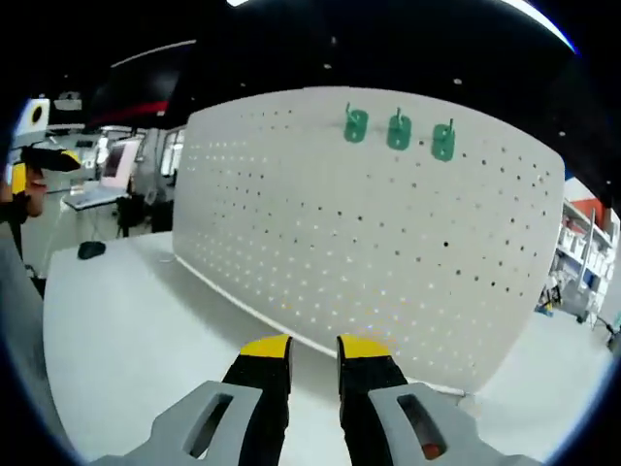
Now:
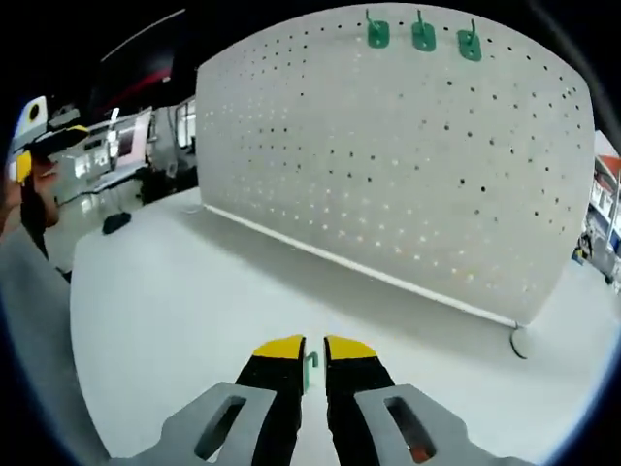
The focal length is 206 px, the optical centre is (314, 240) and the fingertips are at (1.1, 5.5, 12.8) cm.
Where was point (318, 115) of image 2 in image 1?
[295, 185]
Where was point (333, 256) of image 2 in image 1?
[293, 333]
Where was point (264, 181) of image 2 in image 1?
[236, 241]
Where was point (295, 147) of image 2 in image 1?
[269, 215]
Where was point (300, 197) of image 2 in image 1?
[268, 263]
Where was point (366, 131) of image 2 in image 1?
[335, 206]
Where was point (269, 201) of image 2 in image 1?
[238, 263]
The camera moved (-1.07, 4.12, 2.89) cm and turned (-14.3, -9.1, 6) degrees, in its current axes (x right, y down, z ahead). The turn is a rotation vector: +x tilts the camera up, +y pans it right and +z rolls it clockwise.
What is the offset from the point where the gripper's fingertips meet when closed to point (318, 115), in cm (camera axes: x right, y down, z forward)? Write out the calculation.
In image 1: (295, 185)
Lens distortion: too large to triangulate
Estimated depth ~ 22.2 cm
Right of the camera ~ 0.6 cm
Down from the camera ~ -15.6 cm
From the fingertips = (right, down, depth) - fingertips = (0.6, -15.6, 22.2) - (1.1, 5.5, 12.8) = (-0.5, -21.1, 9.4) cm
Between the fingers? no
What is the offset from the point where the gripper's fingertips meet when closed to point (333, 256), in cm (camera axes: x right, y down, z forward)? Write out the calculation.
In image 1: (293, 333)
Lens distortion: too large to triangulate
Estimated depth ~ 29.8 cm
Right of the camera = (x - centre x) * depth / focal length = (333 - 314) * 29.8 / 206 = 2.7 cm
Down from the camera = (y - centre y) * depth / focal length = (256 - 240) * 29.8 / 206 = 2.3 cm
From the fingertips = (right, down, depth) - fingertips = (2.7, 2.3, 29.8) - (1.1, 5.5, 12.8) = (1.6, -3.2, 17.0) cm
Between the fingers? no
